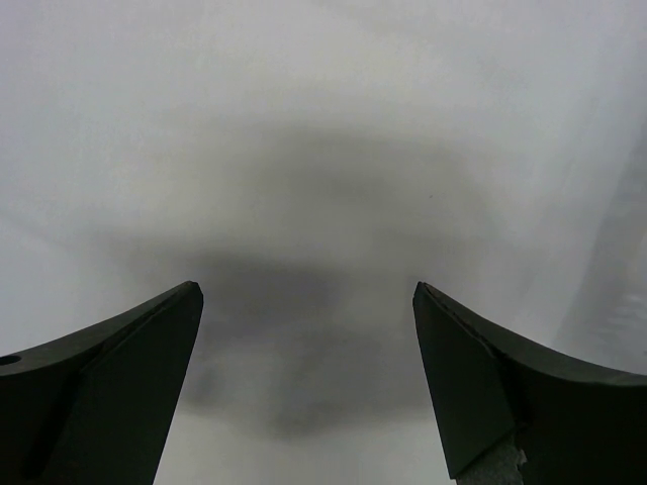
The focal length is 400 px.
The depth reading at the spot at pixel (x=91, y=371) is 8.0 cm.
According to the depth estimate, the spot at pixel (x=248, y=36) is 13.5 cm from the camera.
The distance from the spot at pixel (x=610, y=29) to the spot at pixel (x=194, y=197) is 16.2 cm.
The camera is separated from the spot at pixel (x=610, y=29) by 13.9 cm.
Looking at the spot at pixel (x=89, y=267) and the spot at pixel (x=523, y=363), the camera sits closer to the spot at pixel (x=523, y=363).
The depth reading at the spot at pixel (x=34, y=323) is 15.9 cm.
